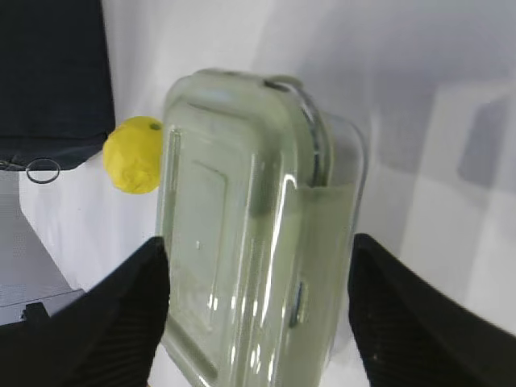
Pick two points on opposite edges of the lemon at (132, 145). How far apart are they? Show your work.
Real size ~ 5.8 cm
Edge pixels: (132, 118), (132, 193)
Apparent size = 193 - 118 = 75 px
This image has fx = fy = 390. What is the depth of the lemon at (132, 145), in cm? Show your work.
Distance = focal length * real size / apparent size = 390 * 5.8 / 75 = 30.2 cm
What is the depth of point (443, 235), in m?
0.151
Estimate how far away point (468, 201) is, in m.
0.143
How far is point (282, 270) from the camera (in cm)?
14.4
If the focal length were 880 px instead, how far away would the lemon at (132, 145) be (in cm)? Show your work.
Distance = focal length * real size / apparent size = 880 * 5.8 / 75 = 68.1 cm
